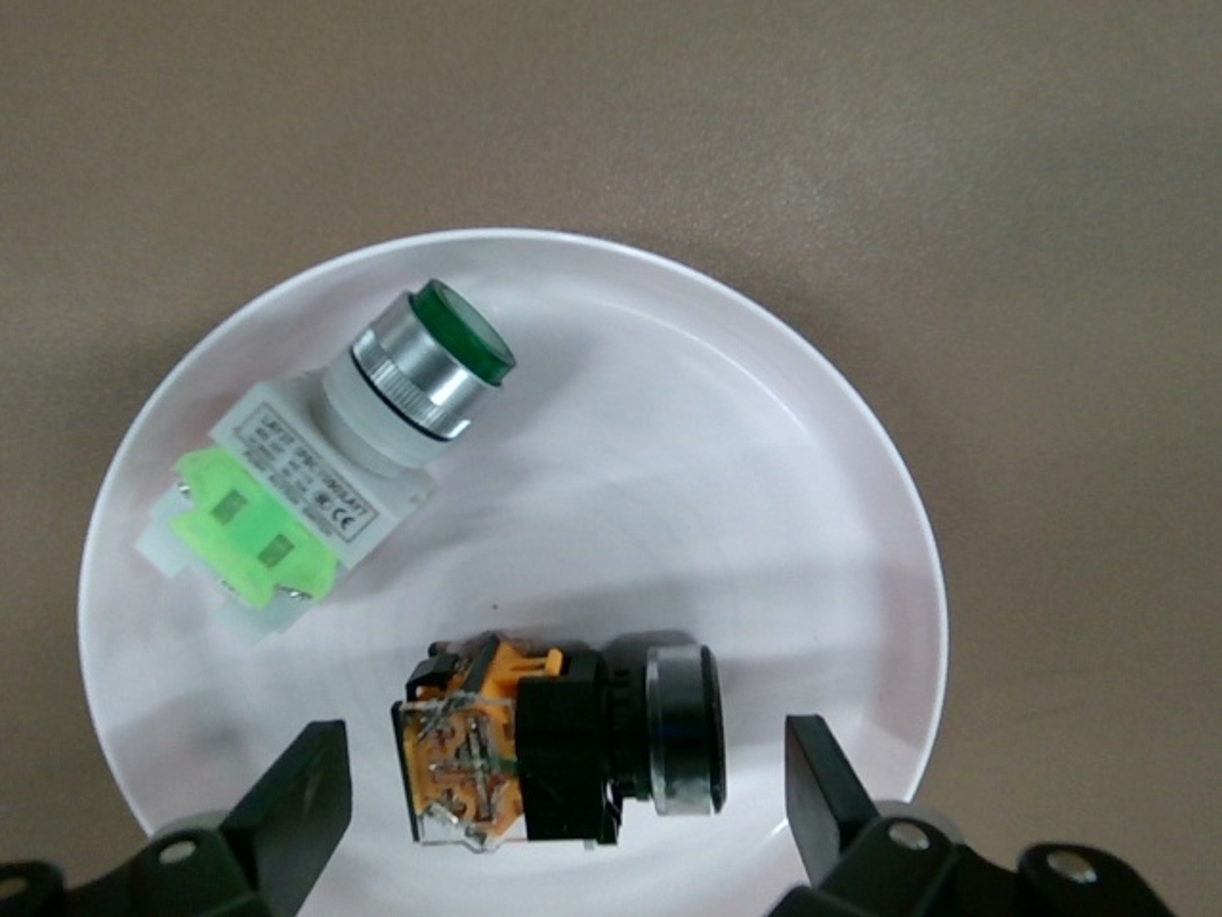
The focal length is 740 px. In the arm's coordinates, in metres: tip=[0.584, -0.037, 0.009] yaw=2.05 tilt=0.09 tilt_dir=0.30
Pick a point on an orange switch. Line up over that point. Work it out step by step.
Orange switch: at (556, 747)
Spot straight below the gripper: (566, 730)
Offset right in the picture ≈ -0.001 m
Offset up in the picture ≈ 0.004 m
Picture right, in the arm's axes = (cos(yaw), sin(yaw)) = (cos(2.05), sin(2.05)) = (-0.461, 0.887)
Picture up, in the arm's axes = (-sin(yaw), cos(yaw)) = (-0.887, -0.461)
Move = offset right * picture right + offset up * picture up = -0.001 * (-0.461, 0.887) + 0.004 * (-0.887, -0.461) = (-0.003, -0.003) m
New position = tip + move = (0.584, -0.037) + (-0.003, -0.003) = (0.581, -0.040) m
Distance to move = sqrt((-0.003)^2 + (-0.003)^2) = 0.004 m
Already lined up (within 0.02 m)? 0.004 < 0.02, so yes
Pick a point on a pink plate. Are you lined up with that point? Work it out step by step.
Pink plate: at (764, 480)
Spot straight below the gripper: (566, 730)
Offset right in the picture ≈ 0.044 m
Offset up in the picture ≈ 0.054 m
Picture right, in the arm's axes = (cos(yaw), sin(yaw)) = (cos(2.05), sin(2.05)) = (-0.461, 0.887)
Picture up, in the arm's axes = (-sin(yaw), cos(yaw)) = (-0.887, -0.461)
Move = offset right * picture right + offset up * picture up = 0.044 * (-0.461, 0.887) + 0.054 * (-0.887, -0.461) = (-0.068, 0.014) m
New position = tip + move = (0.584, -0.037) + (-0.068, 0.014) = (0.516, -0.023) m
Distance to move = sqrt((-0.068)^2 + 0.014^2) = 0.069 m
Lined up (within 0.02 m)? 0.069 >= 0.02, so no
